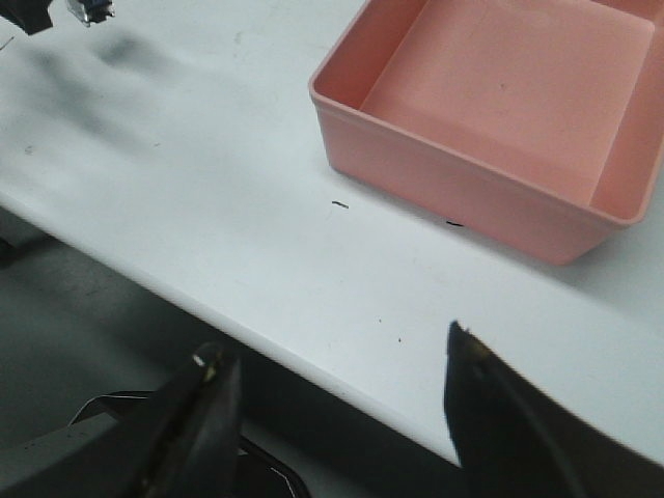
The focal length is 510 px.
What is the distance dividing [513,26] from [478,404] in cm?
51.4

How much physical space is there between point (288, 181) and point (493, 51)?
24.2 centimetres

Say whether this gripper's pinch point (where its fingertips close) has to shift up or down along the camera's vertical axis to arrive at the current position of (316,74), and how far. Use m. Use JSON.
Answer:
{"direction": "up", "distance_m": 0.150}

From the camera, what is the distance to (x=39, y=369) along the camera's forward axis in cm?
118.6

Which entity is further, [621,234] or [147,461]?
[621,234]

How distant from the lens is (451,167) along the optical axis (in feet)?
1.167

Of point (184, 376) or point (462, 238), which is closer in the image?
point (184, 376)

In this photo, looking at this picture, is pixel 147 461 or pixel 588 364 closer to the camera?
pixel 147 461

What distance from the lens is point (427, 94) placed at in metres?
0.484

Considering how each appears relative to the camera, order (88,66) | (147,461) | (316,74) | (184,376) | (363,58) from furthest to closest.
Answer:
(88,66), (363,58), (316,74), (184,376), (147,461)

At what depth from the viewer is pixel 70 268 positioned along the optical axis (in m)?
1.288

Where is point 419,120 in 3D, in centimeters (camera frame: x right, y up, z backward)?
(8.4, 10.7, -47.1)

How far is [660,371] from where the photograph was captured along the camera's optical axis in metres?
0.376

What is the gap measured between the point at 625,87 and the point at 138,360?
1097mm

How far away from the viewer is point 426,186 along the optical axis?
39.8 cm

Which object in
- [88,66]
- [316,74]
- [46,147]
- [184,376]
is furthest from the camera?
[88,66]

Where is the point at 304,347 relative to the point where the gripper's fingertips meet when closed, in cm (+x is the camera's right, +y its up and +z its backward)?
(-2.2, -5.2, -27.3)

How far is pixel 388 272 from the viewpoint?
0.414m

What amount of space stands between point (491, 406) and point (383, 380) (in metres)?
0.304

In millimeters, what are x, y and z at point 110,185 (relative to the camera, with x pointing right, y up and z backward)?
(-192, 46, -453)

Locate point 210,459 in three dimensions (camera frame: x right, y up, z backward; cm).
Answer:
(-2.2, -4.1, -9.4)

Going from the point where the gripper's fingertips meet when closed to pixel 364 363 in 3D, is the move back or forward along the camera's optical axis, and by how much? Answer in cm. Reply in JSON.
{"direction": "forward", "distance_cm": 26.7}

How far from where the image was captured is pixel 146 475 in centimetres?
6.7

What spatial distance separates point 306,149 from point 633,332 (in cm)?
30.2

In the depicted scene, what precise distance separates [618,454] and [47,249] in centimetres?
145.5

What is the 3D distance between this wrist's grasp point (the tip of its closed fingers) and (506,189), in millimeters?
265

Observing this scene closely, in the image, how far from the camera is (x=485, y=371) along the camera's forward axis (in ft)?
0.303
